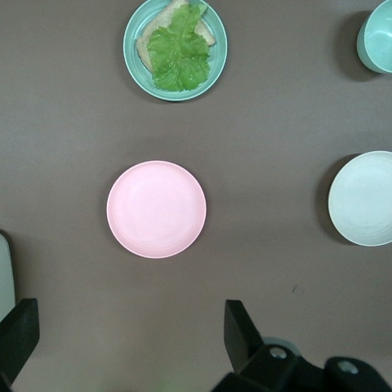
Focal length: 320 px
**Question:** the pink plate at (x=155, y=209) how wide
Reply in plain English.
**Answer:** The true width of the pink plate at (x=155, y=209) is 200 mm.

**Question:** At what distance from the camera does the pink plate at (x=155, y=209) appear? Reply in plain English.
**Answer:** The camera sees the pink plate at (x=155, y=209) at a depth of 649 mm.

